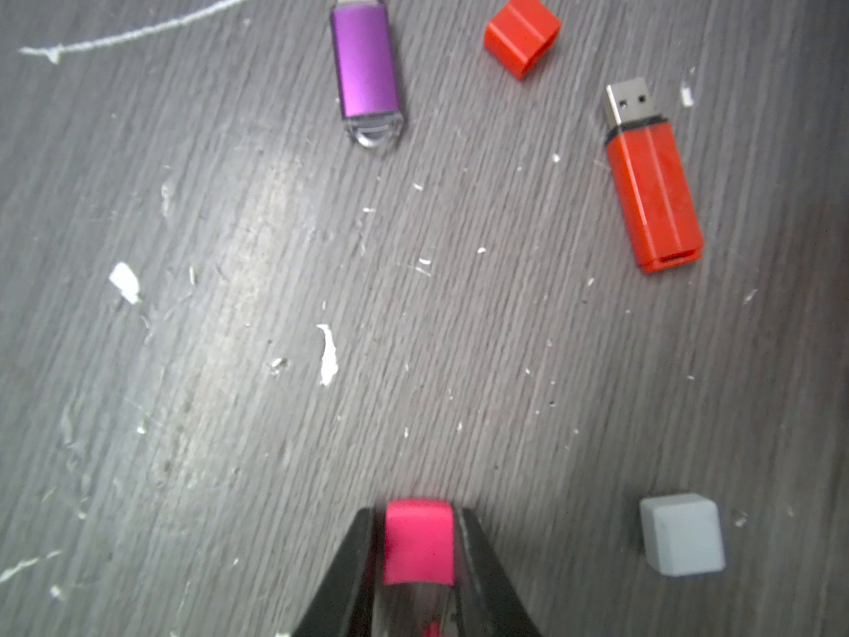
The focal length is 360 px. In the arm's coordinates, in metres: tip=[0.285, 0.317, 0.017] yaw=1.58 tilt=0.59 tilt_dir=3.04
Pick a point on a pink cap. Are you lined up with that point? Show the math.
Pink cap: pixel (419, 552)
Going straight down, the gripper lands at: (424, 524)
Offset right in the picture ≈ -0.001 m
Offset up in the picture ≈ -0.003 m
Picture right, in the arm's axes = (cos(yaw), sin(yaw)) = (cos(1.58), sin(1.58)) = (-0.009, 1.000)
Picture up, in the arm's axes = (-sin(yaw), cos(yaw)) = (-1.000, -0.009)
Move = offset right · picture right + offset up · picture up = -0.001 · (-0.009, 1.000) + (-0.003) · (-1.000, -0.009) = (0.003, -0.001) m
Goal = tip + move = (0.285, 0.317) + (0.003, -0.001) = (0.288, 0.316) m
Distance to move = √(0.003² + (-0.001)²) = 0.003 m
Lined up (within 0.02 m)? 0.003 < 0.02, so yes
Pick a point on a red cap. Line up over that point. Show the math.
Red cap: pixel (522, 35)
Going straight down, the gripper lands at: (424, 524)
Offset right in the picture ≈ 0.027 m
Offset up in the picture ≈ 0.130 m
Picture right, in the arm's axes = (cos(yaw), sin(yaw)) = (cos(1.58), sin(1.58)) = (-0.009, 1.000)
Picture up, in the arm's axes = (-sin(yaw), cos(yaw)) = (-1.000, -0.009)
Move = offset right · picture right + offset up · picture up = 0.027 · (-0.009, 1.000) + 0.130 · (-1.000, -0.009) = (-0.130, 0.026) m
Goal = tip + move = (0.285, 0.317) + (-0.130, 0.026) = (0.155, 0.343) m
Distance to move = √((-0.130)² + 0.026²) = 0.133 m
Lined up already (within 0.02 m)? 0.133 ≥ 0.02, so no
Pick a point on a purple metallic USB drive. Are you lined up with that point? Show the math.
Purple metallic USB drive: pixel (365, 72)
Going straight down, the gripper lands at: (424, 524)
Offset right in the picture ≈ -0.018 m
Offset up in the picture ≈ 0.117 m
Picture right, in the arm's axes = (cos(yaw), sin(yaw)) = (cos(1.58), sin(1.58)) = (-0.009, 1.000)
Picture up, in the arm's axes = (-sin(yaw), cos(yaw)) = (-1.000, -0.009)
Move = offset right · picture right + offset up · picture up = -0.018 · (-0.009, 1.000) + 0.117 · (-1.000, -0.009) = (-0.117, -0.019) m
Goal = tip + move = (0.285, 0.317) + (-0.117, -0.019) = (0.168, 0.298) m
Distance to move = √((-0.117)² + (-0.019)²) = 0.119 m
Lined up (within 0.02 m)? 0.119 ≥ 0.02, so no
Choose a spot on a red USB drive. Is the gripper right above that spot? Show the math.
Red USB drive: pixel (653, 192)
Going straight down, the gripper lands at: (424, 524)
Offset right in the picture ≈ 0.064 m
Offset up in the picture ≈ 0.085 m
Picture right, in the arm's axes = (cos(yaw), sin(yaw)) = (cos(1.58), sin(1.58)) = (-0.009, 1.000)
Picture up, in the arm's axes = (-sin(yaw), cos(yaw)) = (-1.000, -0.009)
Move = offset right · picture right + offset up · picture up = 0.064 · (-0.009, 1.000) + 0.085 · (-1.000, -0.009) = (-0.086, 0.063) m
Goal = tip + move = (0.285, 0.317) + (-0.086, 0.063) = (0.199, 0.380) m
Distance to move = √((-0.086)² + 0.063²) = 0.107 m
Lined up (within 0.02 m)? 0.107 ≥ 0.02, so no
